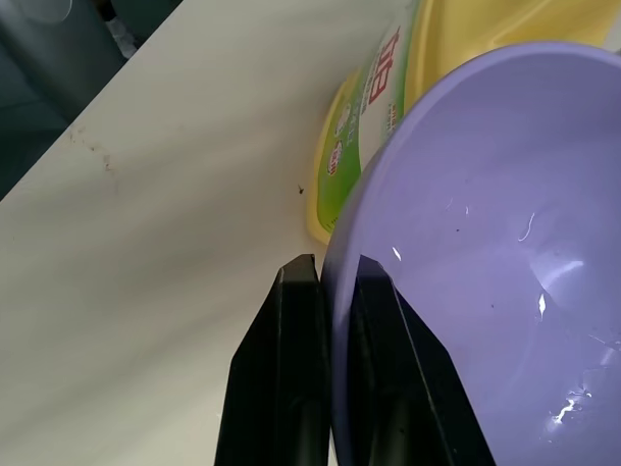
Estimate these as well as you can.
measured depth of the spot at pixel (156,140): 0.267 metres.
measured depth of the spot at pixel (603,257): 0.141 metres.
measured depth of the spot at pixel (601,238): 0.141 metres.
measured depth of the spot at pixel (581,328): 0.143 metres.
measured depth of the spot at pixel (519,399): 0.136 metres.
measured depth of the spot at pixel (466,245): 0.135 metres.
